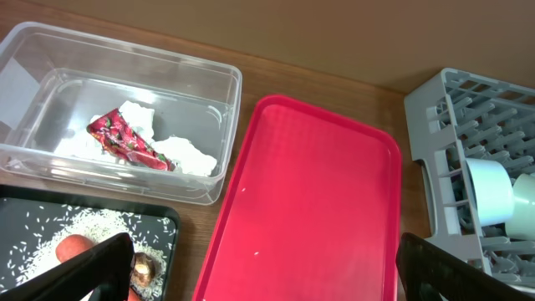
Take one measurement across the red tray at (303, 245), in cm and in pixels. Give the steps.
True size ≈ 30.8 cm
Edge pixels: (226, 197), (399, 203)
Size in the image = √((399 − 226)² + (203 − 197)²) = 173 px
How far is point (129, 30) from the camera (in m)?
0.528
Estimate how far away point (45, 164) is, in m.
0.364
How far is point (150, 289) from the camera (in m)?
0.366
